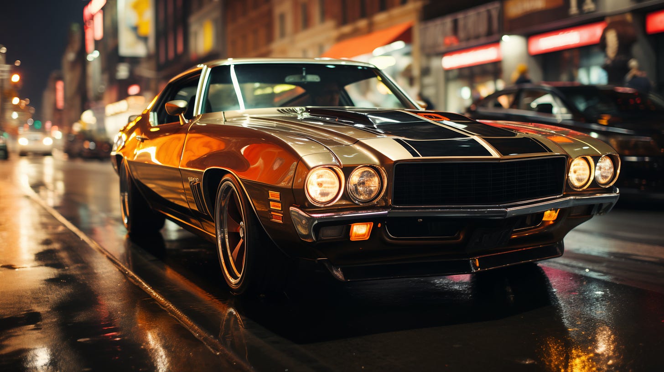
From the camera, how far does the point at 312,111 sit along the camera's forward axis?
4.98 m

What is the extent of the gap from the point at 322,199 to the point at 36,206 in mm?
7749

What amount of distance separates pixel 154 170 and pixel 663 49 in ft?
43.9

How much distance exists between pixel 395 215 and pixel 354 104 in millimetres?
2368

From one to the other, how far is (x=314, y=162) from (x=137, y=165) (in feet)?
10.3

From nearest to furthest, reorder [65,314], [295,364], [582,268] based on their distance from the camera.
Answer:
[295,364]
[65,314]
[582,268]

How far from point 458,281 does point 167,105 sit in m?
2.34

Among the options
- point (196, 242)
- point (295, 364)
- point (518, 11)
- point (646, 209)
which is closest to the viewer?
point (295, 364)

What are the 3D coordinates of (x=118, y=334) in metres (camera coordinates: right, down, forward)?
(-1.06, 0.74, 3.79)

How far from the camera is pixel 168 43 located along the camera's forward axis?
221 feet

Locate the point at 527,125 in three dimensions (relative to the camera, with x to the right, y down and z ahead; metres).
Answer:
(1.30, -0.40, 5.07)

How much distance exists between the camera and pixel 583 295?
14.7ft

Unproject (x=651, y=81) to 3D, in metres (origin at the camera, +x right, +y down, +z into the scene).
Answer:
(6.62, -2.17, 15.80)

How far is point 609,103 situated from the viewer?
372 inches

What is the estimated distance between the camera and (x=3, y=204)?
34.7 feet

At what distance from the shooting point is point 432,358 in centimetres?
331

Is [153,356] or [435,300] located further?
[435,300]

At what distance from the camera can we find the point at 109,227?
25.6 ft

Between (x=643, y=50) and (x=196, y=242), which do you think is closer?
(x=196, y=242)

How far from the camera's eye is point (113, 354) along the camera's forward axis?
3451 millimetres

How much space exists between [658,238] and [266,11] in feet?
119

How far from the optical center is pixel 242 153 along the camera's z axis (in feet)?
13.9

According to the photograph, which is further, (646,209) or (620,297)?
(646,209)
